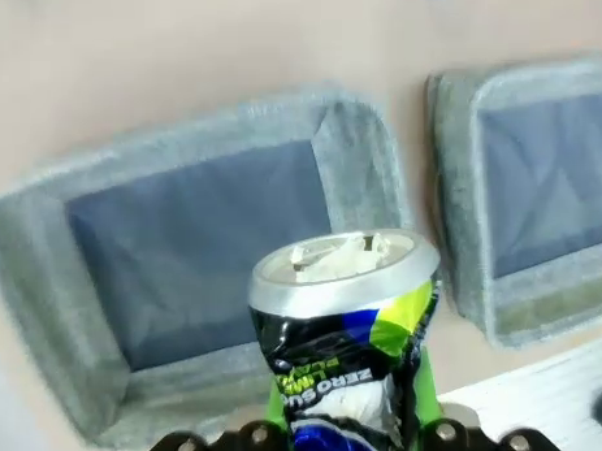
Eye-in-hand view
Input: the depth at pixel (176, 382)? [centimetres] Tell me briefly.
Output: It's about 40 centimetres away.
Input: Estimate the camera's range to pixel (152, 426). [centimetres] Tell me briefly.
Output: It's about 35 centimetres away.
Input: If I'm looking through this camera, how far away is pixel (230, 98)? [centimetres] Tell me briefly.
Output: Approximately 35 centimetres.
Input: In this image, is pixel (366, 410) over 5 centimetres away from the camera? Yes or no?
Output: yes
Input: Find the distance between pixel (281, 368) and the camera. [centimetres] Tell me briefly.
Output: 11 centimetres.
